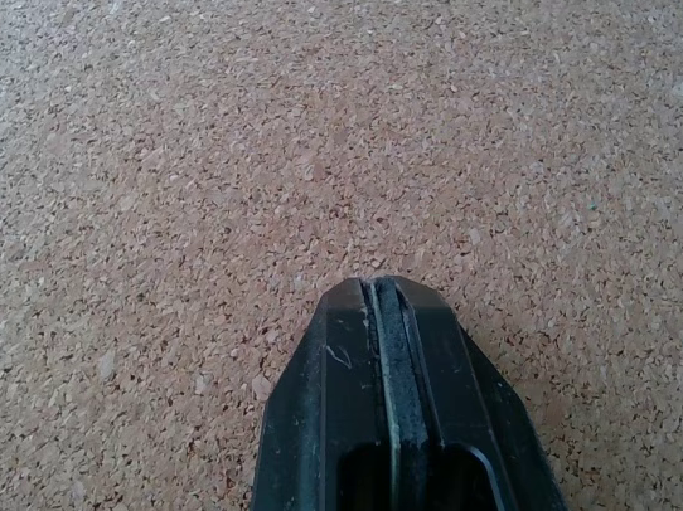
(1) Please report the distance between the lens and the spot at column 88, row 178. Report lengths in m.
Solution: 0.119m.
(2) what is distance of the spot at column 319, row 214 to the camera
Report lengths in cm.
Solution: 11.5cm.
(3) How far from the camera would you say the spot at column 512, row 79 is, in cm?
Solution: 13.1cm.
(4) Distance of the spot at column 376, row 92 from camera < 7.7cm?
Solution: Nope.
